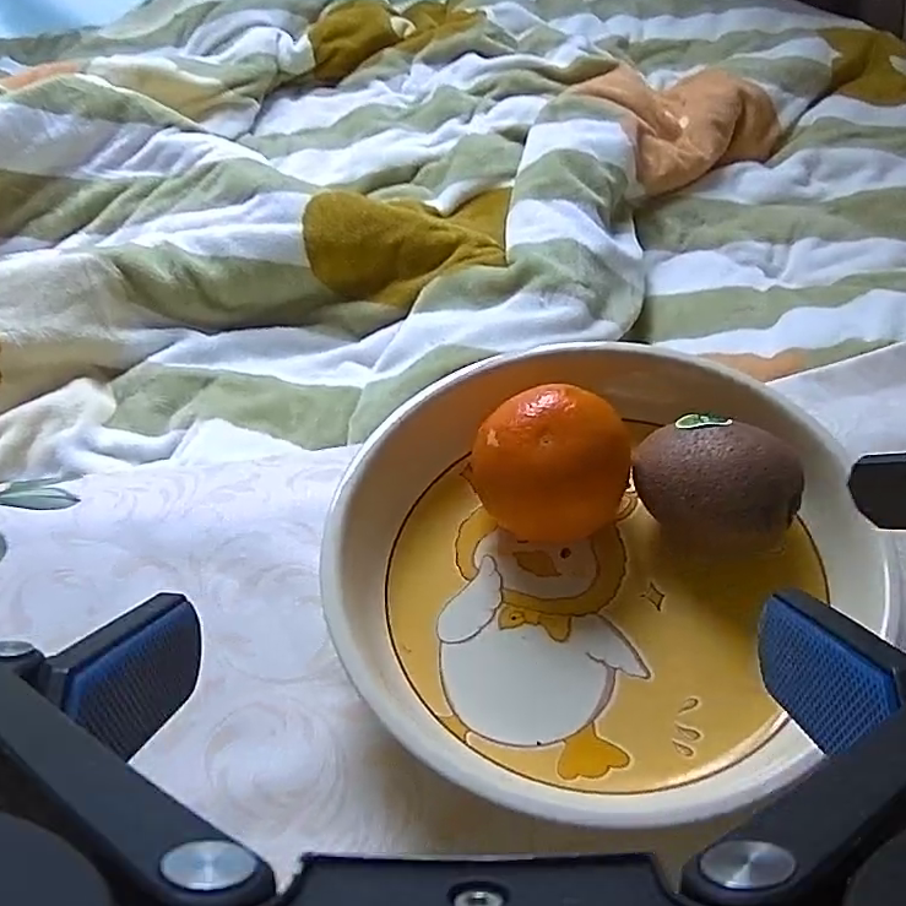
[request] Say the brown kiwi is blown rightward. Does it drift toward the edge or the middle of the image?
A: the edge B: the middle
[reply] A
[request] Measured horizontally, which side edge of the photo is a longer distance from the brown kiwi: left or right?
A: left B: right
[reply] A
